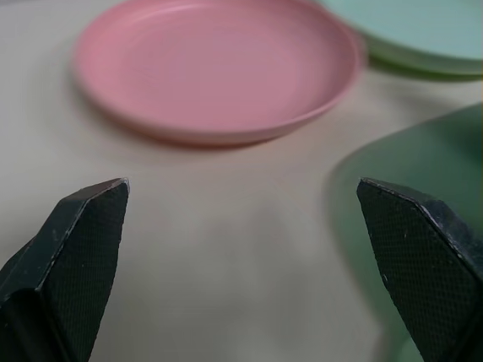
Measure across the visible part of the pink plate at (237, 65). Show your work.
True size ≈ 18.8 cm
Opposite edges: (73, 65), (360, 65)
Apparent size = 360 − 73 = 287 px
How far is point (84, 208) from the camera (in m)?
0.073
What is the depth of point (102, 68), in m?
0.231
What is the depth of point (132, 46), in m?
0.263
